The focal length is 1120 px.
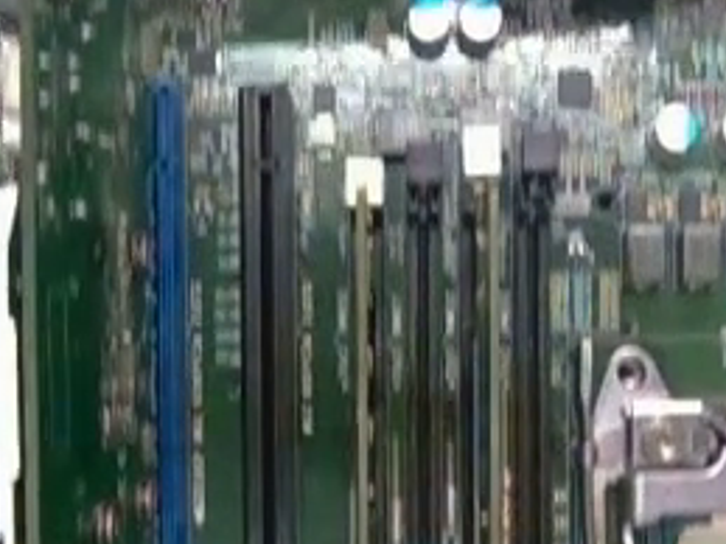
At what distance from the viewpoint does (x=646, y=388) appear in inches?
8.07

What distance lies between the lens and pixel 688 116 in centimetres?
19.9

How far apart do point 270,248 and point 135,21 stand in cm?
4.6

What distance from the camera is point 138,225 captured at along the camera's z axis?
0.619 ft

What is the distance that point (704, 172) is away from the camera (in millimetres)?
207

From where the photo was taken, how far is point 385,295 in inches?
8.17

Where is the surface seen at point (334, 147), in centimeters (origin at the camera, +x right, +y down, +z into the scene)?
(-0.5, -2.3, 21.1)

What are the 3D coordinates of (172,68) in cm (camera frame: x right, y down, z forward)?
(-3.5, -3.8, 21.3)

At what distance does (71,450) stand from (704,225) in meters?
0.120

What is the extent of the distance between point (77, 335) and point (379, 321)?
0.217 ft

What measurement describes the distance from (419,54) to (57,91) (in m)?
0.081

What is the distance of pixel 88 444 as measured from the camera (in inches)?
6.25

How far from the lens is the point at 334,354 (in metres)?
0.209

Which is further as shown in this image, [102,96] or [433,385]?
[433,385]

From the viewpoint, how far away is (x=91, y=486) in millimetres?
160

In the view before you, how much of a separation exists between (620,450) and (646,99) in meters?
0.066

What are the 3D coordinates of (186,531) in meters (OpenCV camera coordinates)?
(-0.033, 0.049, 0.210)

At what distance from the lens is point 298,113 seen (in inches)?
8.34

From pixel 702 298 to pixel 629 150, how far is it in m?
0.031
